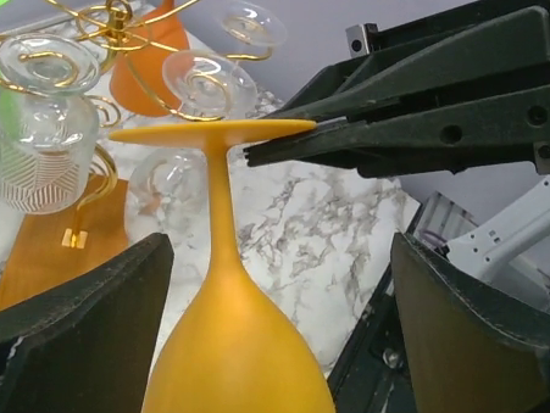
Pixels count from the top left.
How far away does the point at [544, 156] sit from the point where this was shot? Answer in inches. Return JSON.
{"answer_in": 7.6}

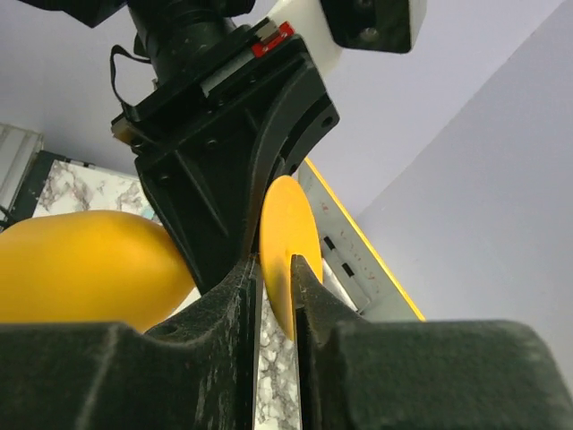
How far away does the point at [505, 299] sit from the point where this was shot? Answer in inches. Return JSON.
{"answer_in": 23.8}

